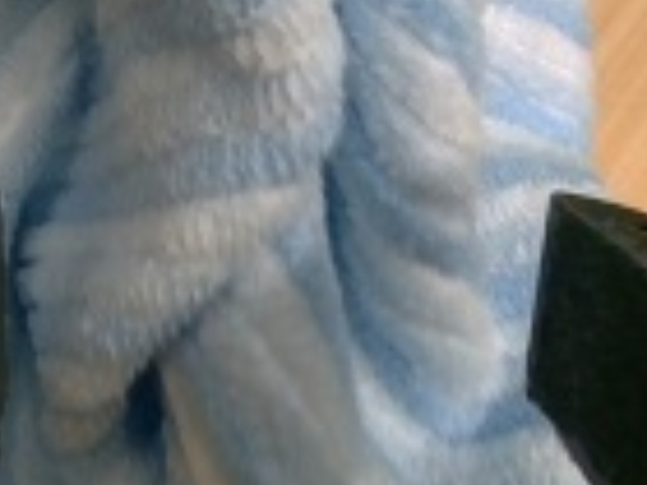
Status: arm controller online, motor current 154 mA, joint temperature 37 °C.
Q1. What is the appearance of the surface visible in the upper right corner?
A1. Light brown, resembling wood

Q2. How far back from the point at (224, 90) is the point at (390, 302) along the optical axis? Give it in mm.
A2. It's 21 millimetres deeper.

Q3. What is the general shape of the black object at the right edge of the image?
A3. Angular and block-like

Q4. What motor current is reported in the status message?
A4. 154 mA

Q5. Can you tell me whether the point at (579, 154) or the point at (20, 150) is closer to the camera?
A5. The point at (20, 150), by the look of it.

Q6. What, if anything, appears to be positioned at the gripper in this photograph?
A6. Soft, fluffy fabric

